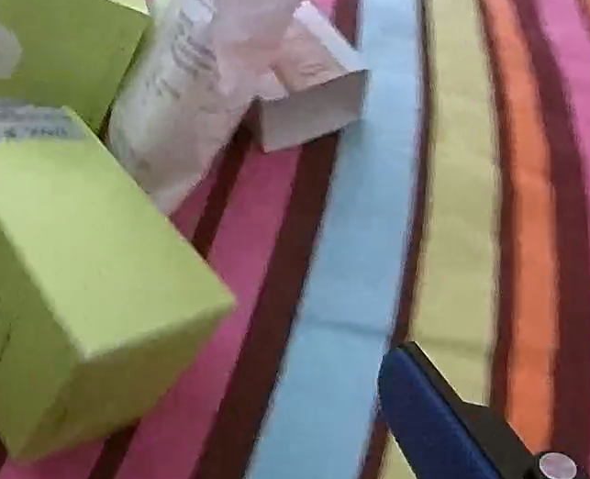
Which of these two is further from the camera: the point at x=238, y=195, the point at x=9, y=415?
the point at x=238, y=195
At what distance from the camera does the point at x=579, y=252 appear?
approx. 193 mm
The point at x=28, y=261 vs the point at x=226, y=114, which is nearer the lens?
the point at x=28, y=261
